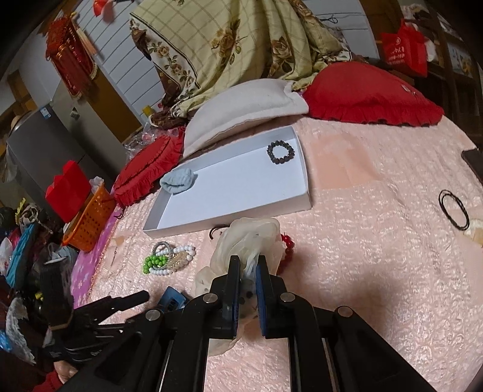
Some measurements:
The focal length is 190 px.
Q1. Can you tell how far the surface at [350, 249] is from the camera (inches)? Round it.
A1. approx. 7 in

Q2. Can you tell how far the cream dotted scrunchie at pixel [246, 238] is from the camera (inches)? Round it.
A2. approx. 6 in

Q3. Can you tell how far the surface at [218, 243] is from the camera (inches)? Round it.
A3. approx. 6 in

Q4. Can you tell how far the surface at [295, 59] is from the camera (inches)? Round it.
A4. approx. 26 in

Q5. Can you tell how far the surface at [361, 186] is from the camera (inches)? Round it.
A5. approx. 9 in

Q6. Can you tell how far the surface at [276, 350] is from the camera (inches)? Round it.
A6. approx. 6 in

